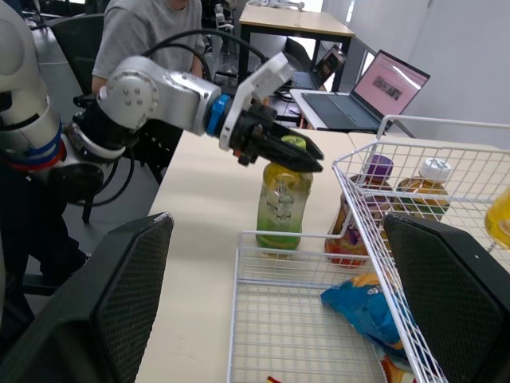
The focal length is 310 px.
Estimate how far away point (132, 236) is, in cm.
7.4
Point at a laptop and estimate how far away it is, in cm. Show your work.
Position in the image: (390, 83)
Endpoints: (323, 121), (416, 68)
Size in pixels = √((416 - 323)² + (121 - 68)²) = 107 px
Physical size ≈ 39.3 cm
Depth = focal length × physical size / size in pixels = 310 × 39.3 / 107 = 113.9 cm
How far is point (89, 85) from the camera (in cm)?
108.8
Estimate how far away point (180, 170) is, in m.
0.588
